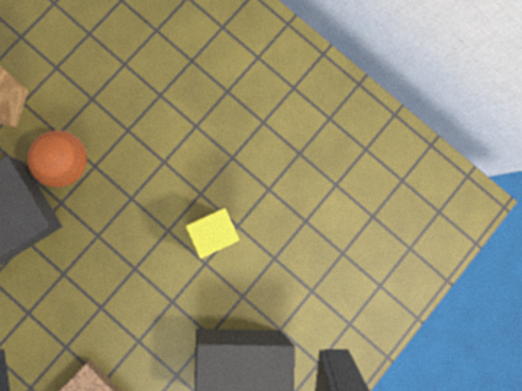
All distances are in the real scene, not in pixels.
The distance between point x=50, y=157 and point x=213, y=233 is 172 mm.
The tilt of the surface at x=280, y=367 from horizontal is 0 degrees.
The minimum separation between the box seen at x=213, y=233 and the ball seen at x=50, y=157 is 116 mm.
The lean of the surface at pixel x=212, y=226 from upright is 90 degrees.
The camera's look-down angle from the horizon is 82 degrees.
